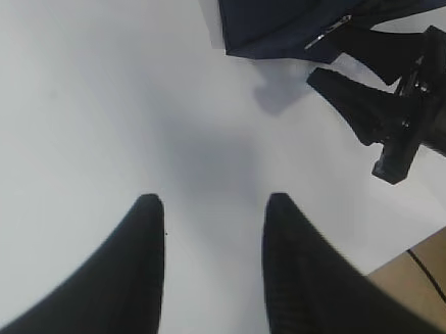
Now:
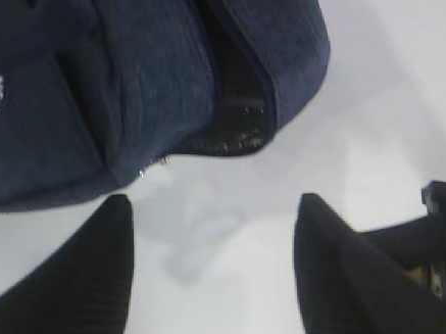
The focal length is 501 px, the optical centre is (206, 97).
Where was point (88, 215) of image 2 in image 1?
[271, 63]
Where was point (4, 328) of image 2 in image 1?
on the gripper
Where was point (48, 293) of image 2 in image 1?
on the gripper
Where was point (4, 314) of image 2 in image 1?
on the gripper
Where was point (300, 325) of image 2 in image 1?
[407, 212]
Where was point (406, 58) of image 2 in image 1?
out of view
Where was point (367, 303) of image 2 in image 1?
on the gripper
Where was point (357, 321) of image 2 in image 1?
on the gripper
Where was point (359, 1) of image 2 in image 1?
out of view
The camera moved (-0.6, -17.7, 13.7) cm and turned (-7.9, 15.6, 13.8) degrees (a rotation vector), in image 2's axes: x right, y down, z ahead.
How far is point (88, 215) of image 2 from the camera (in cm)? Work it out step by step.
Same point in image 1: (271, 63)
Lens distortion: small
Corrected for the turn = (271, 63) rotated by (7.9, -15.6, -13.8) degrees = (116, -6)
Parallax in y = -6 - 215 = -221 px
Pixels from centre = -6 - 97 = -103 px
Depth = (focal length · move down - pixels from centre · move ahead) / parallax = (501 · (-17.7) - (-103) · 13.7) / (-221) = (-8867.7 - (-1411.1)) / (-221) = -7456.6 / (-221) = 33.7 cm
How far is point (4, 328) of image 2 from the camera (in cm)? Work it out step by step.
Same point in image 1: it moves with the camera, so can't triangulate
Depth ≈ 6.8 cm
